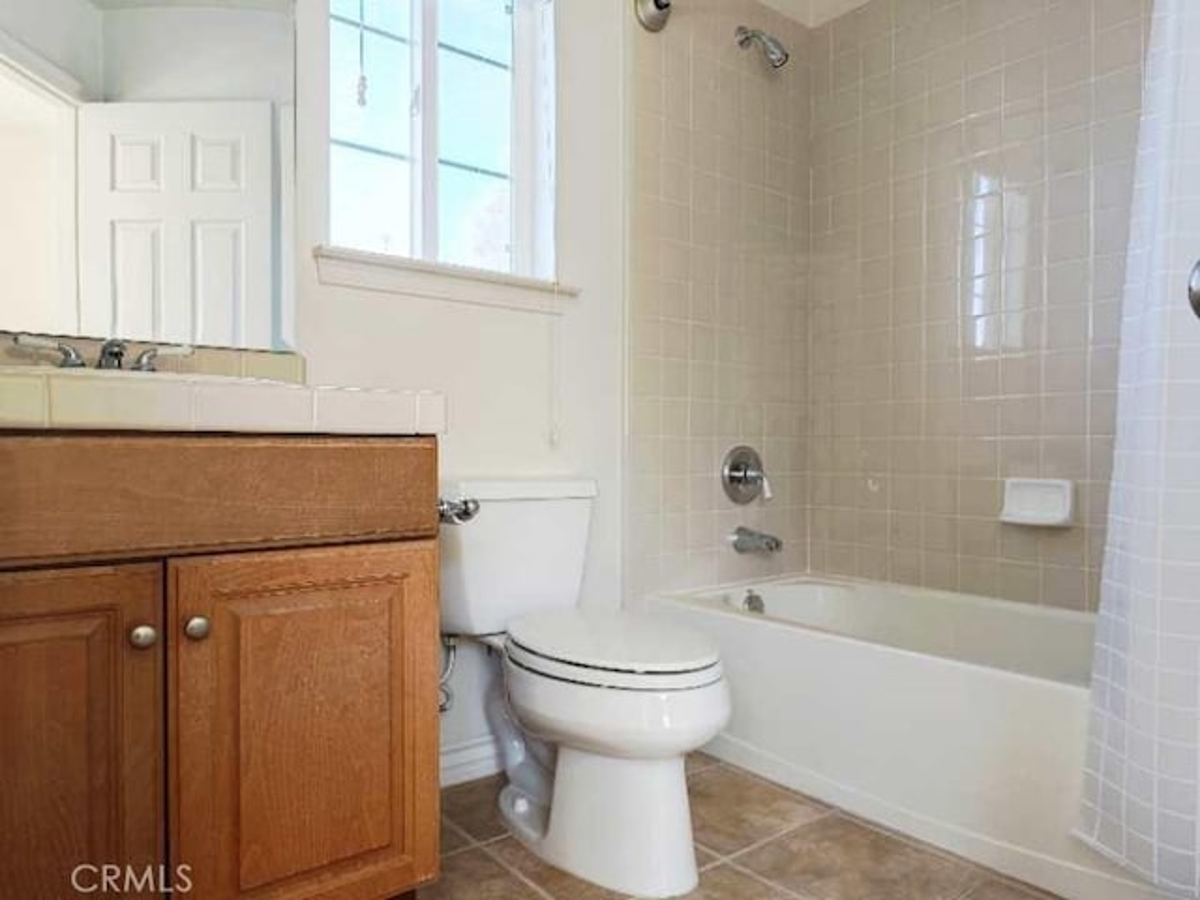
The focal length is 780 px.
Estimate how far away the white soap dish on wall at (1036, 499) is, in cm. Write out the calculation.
Edge pixels: (1001, 501), (1074, 504)
Physical size ≈ 19.1 cm
Size in the image = √((1074 − 1001)² + (504 − 501)²) = 73 px
Depth = focal length × physical size ÷ size in the image = 780 × 19.1 ÷ 73 = 204.1 cm
